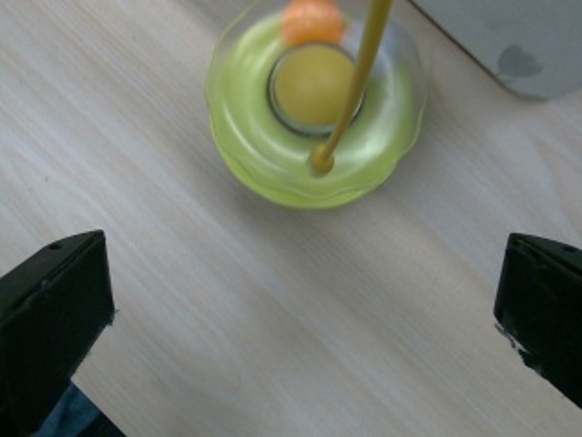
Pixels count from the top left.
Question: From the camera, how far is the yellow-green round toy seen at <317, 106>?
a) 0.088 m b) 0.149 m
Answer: b)

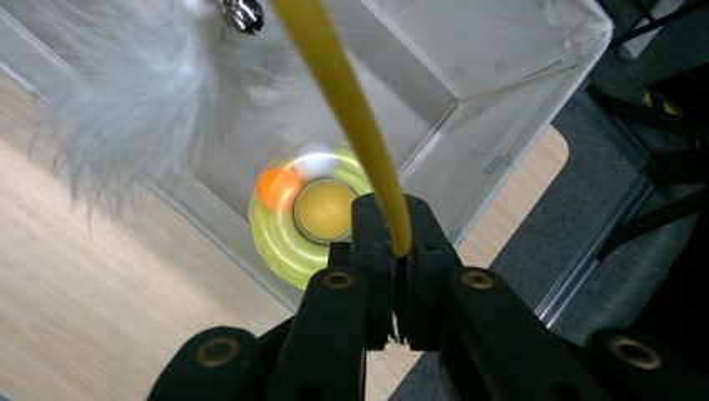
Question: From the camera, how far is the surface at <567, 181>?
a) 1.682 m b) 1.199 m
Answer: b)

